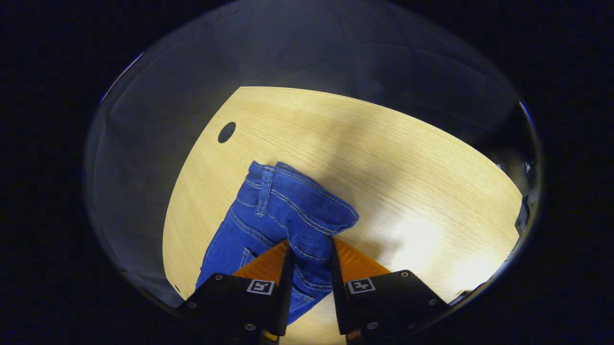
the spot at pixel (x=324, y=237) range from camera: 13.1 cm
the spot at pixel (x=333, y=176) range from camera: 16.9 cm
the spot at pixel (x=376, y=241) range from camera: 13.0 cm
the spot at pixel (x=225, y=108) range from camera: 34.0 cm
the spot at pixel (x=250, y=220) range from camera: 17.6 cm
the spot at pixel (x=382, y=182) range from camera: 14.8 cm
